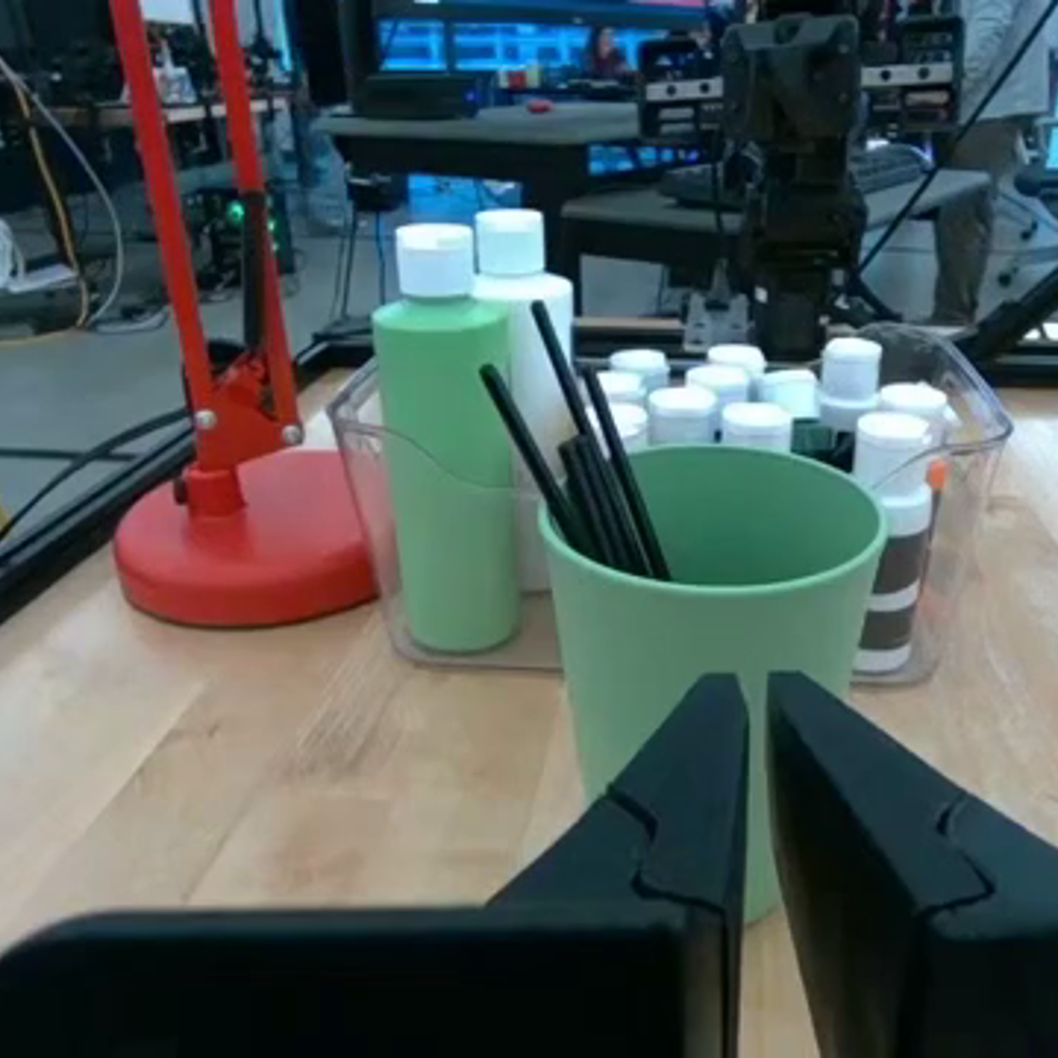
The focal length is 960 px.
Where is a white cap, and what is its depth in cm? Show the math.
Location: (430, 245)
Opposite edges: (398, 260), (471, 260)
Size in pixels = 471 - 398 = 73 px
Real size ≈ 2.6 cm
Distance from the camera = focal length × real size / size in pixels = 960 × 2.6 / 73 = 34.2 cm
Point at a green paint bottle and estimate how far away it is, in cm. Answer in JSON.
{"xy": [436, 327], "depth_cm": 33.5}
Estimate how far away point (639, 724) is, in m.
0.233
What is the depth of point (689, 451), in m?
0.275
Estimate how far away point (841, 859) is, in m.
0.075
